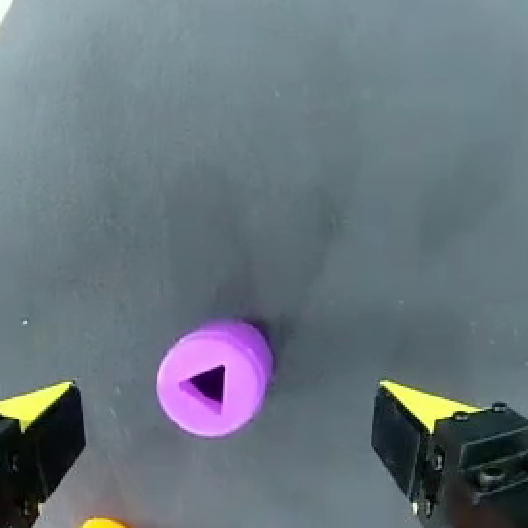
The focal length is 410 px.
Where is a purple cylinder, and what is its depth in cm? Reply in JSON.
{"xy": [216, 371], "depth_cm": 11.4}
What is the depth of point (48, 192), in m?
0.177
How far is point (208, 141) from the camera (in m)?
0.170
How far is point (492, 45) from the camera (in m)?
0.159
